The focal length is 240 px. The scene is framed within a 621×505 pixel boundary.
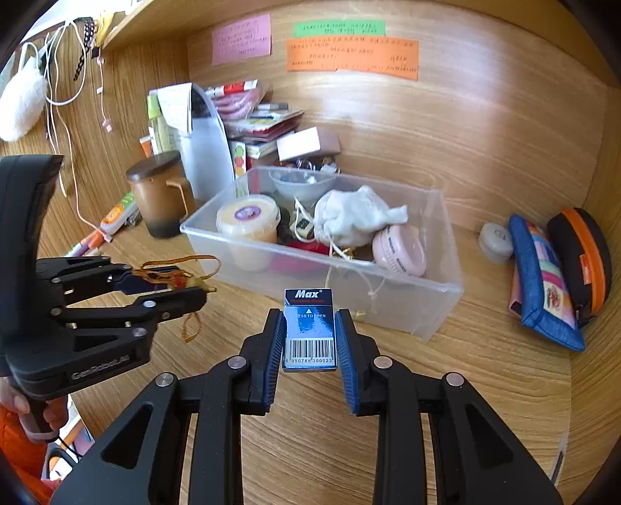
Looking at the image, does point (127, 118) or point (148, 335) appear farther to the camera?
point (127, 118)

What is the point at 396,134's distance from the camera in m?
0.302

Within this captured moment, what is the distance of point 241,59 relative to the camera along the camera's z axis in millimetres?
315

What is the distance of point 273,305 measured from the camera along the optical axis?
0.774 ft

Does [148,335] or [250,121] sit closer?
[148,335]

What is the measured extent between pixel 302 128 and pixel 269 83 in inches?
4.17

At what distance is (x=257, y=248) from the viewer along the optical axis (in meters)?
0.191

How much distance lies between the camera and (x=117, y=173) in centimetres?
33.7

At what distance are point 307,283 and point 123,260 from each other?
11.55 inches

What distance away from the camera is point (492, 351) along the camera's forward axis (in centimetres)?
17.7

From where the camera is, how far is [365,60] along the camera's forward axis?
24.7cm

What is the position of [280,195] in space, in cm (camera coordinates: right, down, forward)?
(-3.8, -9.2, 34.2)

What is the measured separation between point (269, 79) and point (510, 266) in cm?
49.3

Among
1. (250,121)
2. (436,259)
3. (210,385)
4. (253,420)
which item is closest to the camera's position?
(210,385)

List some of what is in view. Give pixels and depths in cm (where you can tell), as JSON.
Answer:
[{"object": "pink jar", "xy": [400, 251], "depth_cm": 20.7}, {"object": "blue Max box", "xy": [309, 330], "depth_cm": 11.7}, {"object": "wooden tabletop", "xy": [495, 372], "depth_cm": 16.0}, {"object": "blue pouch", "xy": [543, 280]}]

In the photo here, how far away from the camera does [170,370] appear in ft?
0.581

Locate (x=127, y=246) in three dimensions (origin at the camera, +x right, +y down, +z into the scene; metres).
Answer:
(-0.293, -0.019, 0.313)

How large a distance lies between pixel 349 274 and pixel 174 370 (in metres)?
0.178
